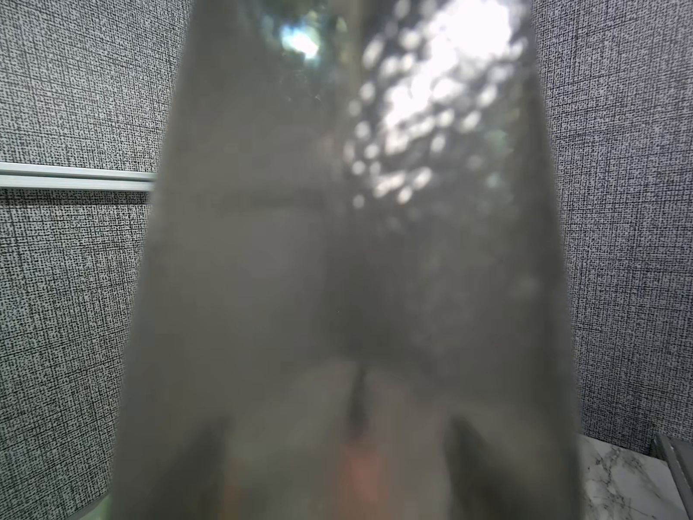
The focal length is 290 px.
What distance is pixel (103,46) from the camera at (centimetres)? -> 41.6 centimetres or so.
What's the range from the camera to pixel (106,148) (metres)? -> Depth: 0.425 metres.
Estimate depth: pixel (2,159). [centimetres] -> It's roughly 33.8 centimetres from the lens.
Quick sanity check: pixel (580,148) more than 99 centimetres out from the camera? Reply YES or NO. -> NO
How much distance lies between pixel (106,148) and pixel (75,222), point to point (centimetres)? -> Best guess: 11.5 centimetres.
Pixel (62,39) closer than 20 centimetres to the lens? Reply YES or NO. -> NO
